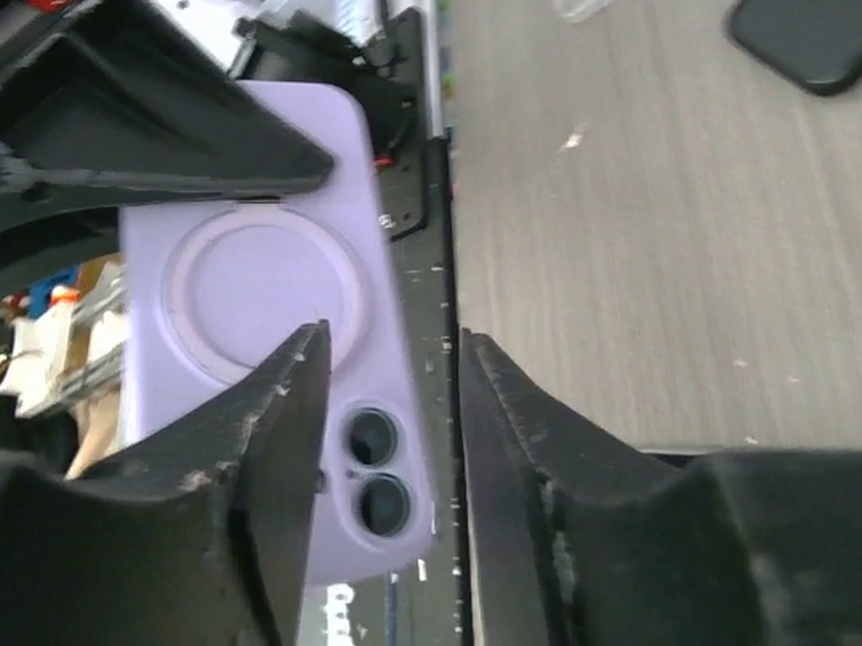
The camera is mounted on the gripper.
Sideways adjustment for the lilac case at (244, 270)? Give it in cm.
left 4.2cm
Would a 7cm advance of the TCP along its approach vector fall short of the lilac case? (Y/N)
N
